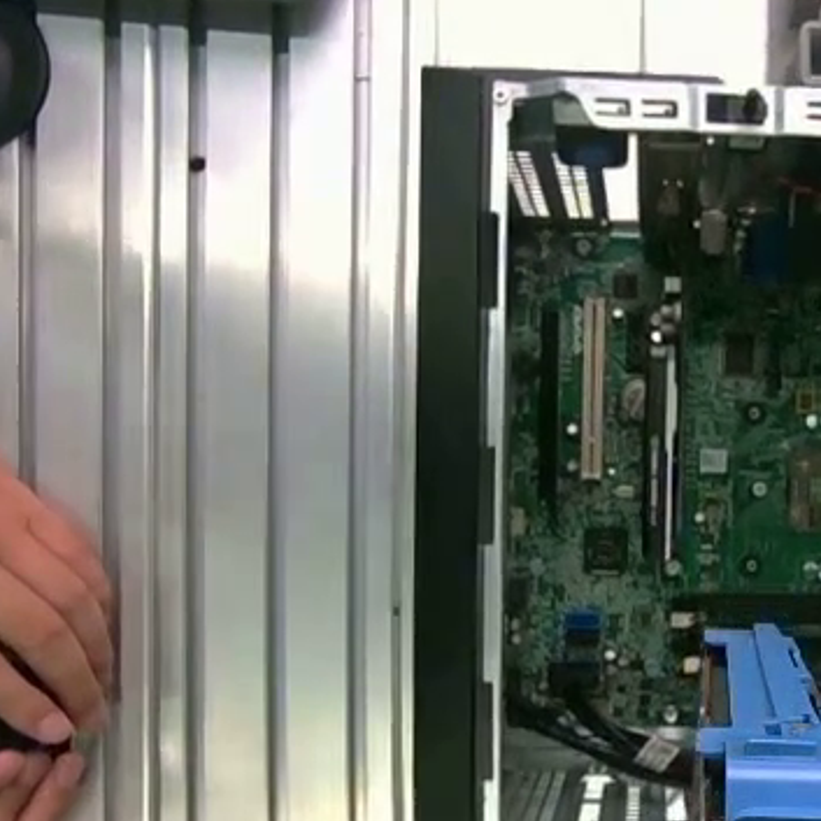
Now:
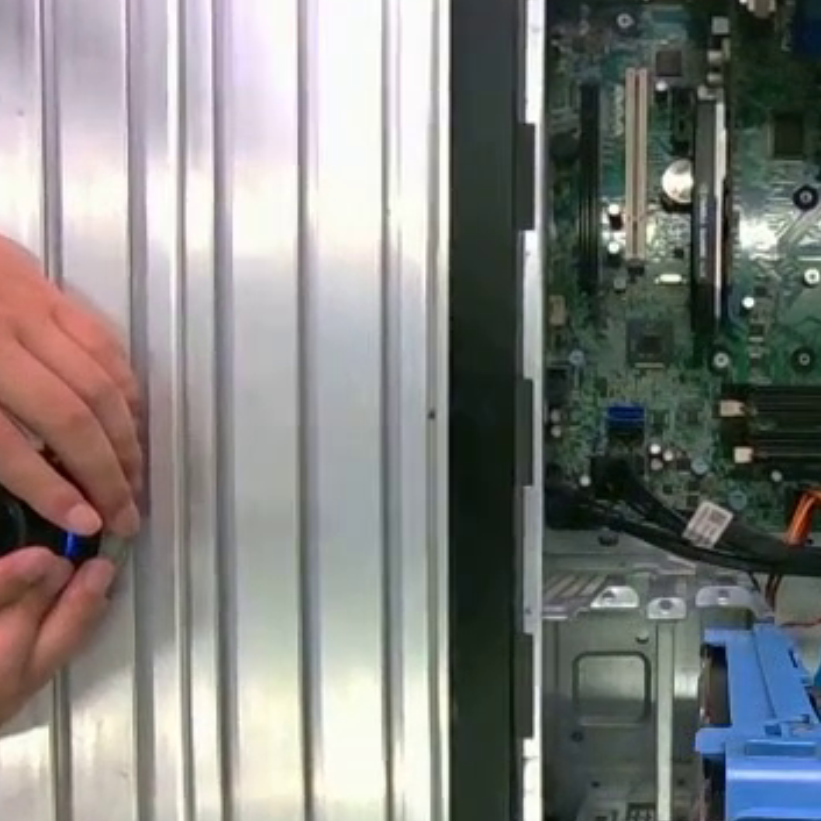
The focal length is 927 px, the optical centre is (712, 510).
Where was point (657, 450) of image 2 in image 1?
[611, 655]
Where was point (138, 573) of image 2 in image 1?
[108, 756]
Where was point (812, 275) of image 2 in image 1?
[760, 488]
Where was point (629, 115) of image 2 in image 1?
[587, 337]
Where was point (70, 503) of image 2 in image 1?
[43, 713]
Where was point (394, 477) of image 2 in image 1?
[360, 671]
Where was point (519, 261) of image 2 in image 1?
[480, 579]
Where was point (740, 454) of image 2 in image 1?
[690, 665]
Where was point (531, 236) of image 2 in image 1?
[491, 551]
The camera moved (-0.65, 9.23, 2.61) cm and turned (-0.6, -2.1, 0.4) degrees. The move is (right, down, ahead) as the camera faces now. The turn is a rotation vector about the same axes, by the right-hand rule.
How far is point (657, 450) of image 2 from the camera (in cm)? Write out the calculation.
Same point in image 1: (611, 655)
Lens distortion: small
With the camera's turn undone = (611, 655) rotated by (0.6, 2.1, -0.4) degrees = (646, 645)
Shift in y = 645 − 450 = 195 px
Pixels from centre = 645 − 510 = 135 px
Depth = (focal length × move down − pixels from centre × move ahead) / shift = (927 × 9.23 − 135 × 2.61) / 195 = (8556.21 − 352.35) / 195 = 8203.86 / 195 = 42.1 cm
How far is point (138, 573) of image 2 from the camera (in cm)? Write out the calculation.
Same point in image 1: (108, 756)
Lens distortion: too large to triangulate
Depth ≈ 44.1 cm
